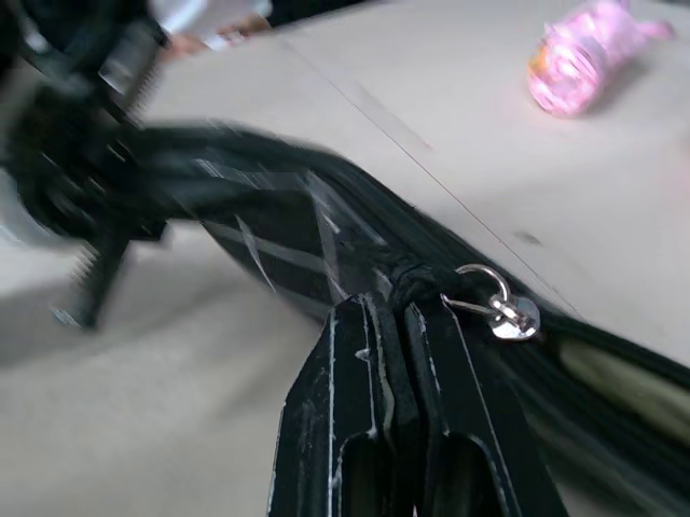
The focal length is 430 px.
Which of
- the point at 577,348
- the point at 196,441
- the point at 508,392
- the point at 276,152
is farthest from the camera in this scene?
the point at 196,441

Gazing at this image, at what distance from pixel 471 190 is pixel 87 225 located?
23.4 centimetres

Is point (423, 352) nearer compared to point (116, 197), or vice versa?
point (423, 352)

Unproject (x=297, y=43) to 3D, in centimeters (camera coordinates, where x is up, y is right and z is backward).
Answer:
(26.7, -5.3, -52.5)

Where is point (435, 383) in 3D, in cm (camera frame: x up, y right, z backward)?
(-1.9, 1.4, -6.3)

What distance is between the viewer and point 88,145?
14.6 cm

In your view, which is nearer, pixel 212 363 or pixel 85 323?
pixel 85 323

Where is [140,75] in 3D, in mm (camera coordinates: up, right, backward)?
(71, -77, -163)

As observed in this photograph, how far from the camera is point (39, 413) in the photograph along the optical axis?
22.1 centimetres

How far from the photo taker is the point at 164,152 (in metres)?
0.15

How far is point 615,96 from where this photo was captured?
35.0 centimetres

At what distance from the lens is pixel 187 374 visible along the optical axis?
22.5cm

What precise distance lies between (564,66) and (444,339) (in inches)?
13.11

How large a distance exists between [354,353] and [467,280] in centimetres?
3.6

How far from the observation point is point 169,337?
241mm

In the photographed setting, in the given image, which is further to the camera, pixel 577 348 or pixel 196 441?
pixel 196 441

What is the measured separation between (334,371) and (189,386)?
0.589 ft

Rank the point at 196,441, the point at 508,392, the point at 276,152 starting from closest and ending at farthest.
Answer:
the point at 508,392 → the point at 276,152 → the point at 196,441

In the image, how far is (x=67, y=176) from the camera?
147mm

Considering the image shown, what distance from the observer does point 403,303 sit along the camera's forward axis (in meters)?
0.08

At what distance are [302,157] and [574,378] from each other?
9.1 cm

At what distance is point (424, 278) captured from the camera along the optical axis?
0.09 meters

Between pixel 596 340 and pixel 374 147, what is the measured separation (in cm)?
28.3
